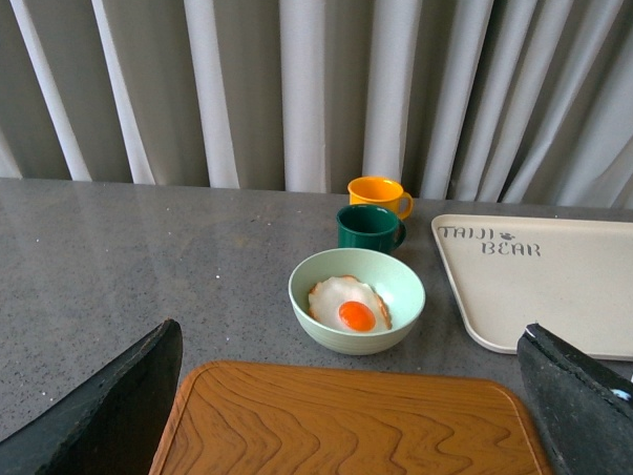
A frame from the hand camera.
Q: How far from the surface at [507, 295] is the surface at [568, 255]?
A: 13.9 cm or so.
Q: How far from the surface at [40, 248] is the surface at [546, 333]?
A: 62.2 cm or so.
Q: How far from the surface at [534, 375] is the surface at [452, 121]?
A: 58.4 cm or so.
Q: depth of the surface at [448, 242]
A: The camera is 57.2 cm from the surface at [448, 242].
